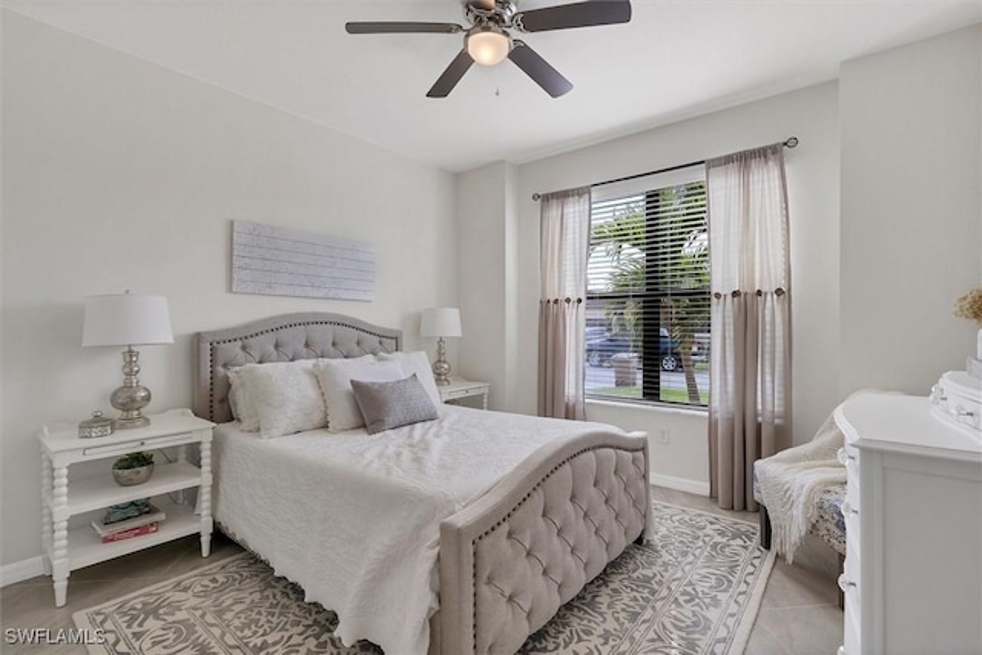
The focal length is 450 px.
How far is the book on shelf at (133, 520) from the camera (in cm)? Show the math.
Edges: (94, 531), (164, 512)
Physical size ≈ 36.4 cm
Size in pixels = sqrt((164 - 94)^2 + (531 - 512)^2) = 73 px
Depth = focal length * physical size / size in pixels = 450 * 36.4 / 73 = 224.4 cm
